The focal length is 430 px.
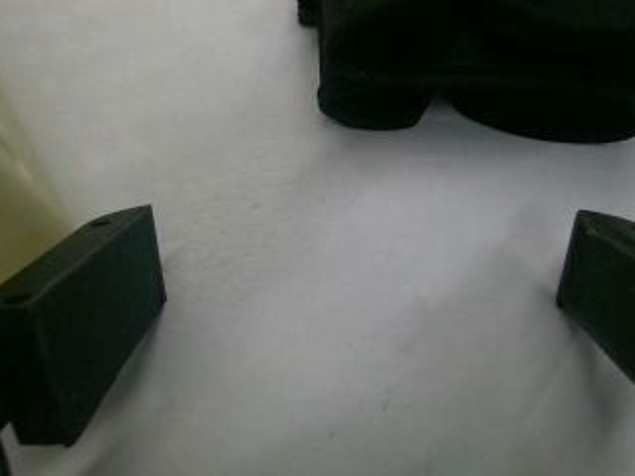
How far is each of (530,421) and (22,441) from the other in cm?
9.0

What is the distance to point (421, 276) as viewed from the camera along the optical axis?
0.327 feet

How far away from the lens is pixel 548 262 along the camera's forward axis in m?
0.101

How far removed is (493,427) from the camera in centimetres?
8.6

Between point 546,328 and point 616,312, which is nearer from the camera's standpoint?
point 616,312

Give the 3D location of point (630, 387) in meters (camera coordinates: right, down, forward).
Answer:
(0.067, 0.032, 0.089)

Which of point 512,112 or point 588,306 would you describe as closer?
point 588,306

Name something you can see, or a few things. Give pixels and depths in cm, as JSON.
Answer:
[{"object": "gloves", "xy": [508, 68], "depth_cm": 9.5}]

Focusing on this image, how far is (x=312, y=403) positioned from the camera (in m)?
0.088

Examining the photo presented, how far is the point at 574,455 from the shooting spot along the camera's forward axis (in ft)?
0.274

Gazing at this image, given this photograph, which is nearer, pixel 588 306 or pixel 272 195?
pixel 588 306

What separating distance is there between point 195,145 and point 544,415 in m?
0.104

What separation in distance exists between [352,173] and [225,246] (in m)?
0.037

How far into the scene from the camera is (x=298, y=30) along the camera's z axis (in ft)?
0.437

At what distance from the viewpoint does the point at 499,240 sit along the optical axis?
0.339 feet

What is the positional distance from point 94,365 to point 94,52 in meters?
0.102

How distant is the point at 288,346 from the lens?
93 mm

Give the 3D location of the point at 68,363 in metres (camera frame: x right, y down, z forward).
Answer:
(-0.036, 0.018, 0.063)
